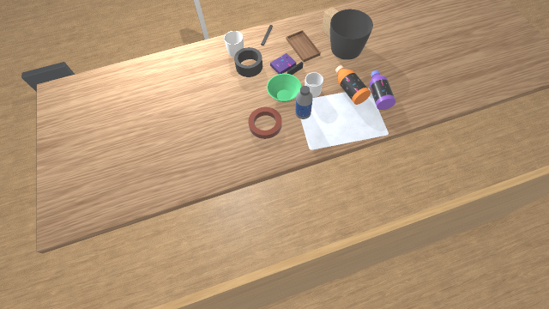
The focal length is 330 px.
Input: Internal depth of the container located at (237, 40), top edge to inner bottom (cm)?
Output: 6.9
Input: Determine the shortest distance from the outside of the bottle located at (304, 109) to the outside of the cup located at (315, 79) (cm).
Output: 4.3
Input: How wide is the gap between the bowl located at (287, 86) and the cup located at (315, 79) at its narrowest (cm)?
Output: 1.6
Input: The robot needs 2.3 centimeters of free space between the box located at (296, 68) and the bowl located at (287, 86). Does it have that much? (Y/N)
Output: Y.
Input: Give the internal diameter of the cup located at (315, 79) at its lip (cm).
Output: 5.8
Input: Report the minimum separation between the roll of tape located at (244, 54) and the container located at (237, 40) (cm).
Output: 1.1
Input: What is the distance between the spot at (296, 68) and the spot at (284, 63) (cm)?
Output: 5.5
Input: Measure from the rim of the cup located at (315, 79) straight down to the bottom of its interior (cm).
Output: 5.7
